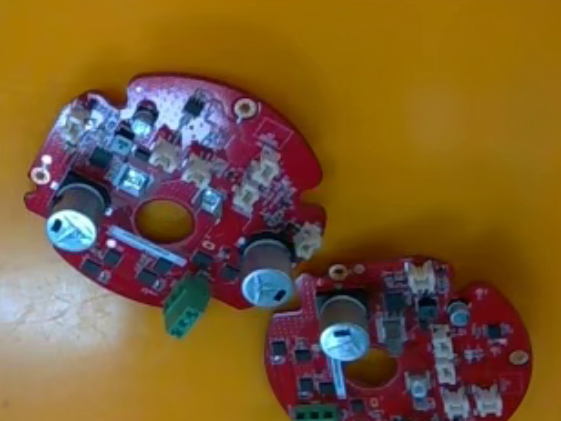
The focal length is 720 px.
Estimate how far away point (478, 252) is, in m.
0.246
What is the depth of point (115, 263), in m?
0.242
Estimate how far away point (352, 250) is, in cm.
24.5
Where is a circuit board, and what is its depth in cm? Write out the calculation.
Position in the image: (441, 359)
Opposite edges: (266, 341), (531, 375)
Apparent span = sqrt((531 - 266)**2 + (375 - 341)**2) = 267 px
Actual span ~ 9.4 cm
Distance from the camera = focal length * actual span / apparent span = 720 * 9.4 / 267 = 25.3 cm
